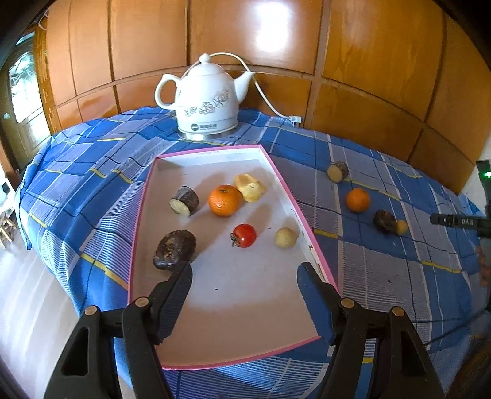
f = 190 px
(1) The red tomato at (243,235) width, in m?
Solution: 0.026 m
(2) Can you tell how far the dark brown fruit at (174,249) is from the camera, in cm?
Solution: 17.0 cm
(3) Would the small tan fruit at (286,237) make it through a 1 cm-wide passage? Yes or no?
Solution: No
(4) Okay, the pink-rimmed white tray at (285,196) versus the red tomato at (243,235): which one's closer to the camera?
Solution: The red tomato
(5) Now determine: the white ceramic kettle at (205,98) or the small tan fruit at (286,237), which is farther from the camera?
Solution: The white ceramic kettle
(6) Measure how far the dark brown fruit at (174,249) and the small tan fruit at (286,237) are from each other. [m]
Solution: 0.117 m
